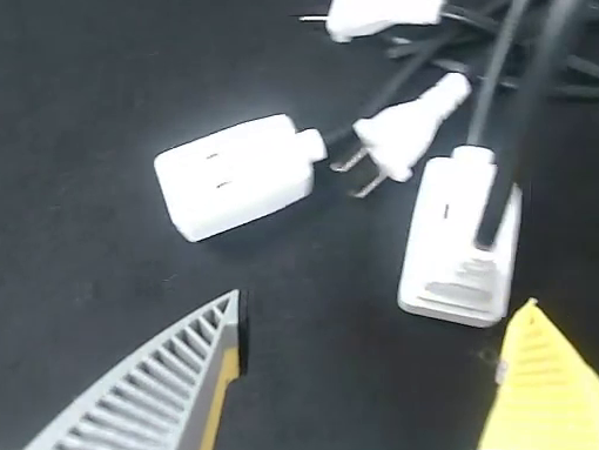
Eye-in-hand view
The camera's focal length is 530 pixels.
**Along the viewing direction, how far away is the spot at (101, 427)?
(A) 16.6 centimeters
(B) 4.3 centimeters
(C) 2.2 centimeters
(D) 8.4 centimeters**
D

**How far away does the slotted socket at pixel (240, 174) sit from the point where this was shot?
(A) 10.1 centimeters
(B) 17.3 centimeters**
B

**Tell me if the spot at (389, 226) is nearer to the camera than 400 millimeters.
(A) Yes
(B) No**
A

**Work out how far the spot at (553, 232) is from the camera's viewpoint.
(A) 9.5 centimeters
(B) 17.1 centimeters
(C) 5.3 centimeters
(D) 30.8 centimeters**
B

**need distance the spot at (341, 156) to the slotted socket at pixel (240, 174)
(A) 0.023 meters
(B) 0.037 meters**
B

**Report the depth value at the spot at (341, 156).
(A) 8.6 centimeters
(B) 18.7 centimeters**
B

